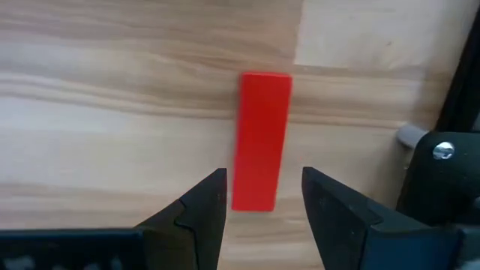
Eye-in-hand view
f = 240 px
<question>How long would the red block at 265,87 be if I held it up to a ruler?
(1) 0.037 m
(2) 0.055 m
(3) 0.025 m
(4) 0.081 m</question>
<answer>4</answer>
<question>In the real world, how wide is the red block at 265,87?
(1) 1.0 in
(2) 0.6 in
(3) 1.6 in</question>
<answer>1</answer>
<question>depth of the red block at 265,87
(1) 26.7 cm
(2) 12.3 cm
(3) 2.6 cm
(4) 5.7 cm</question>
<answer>2</answer>
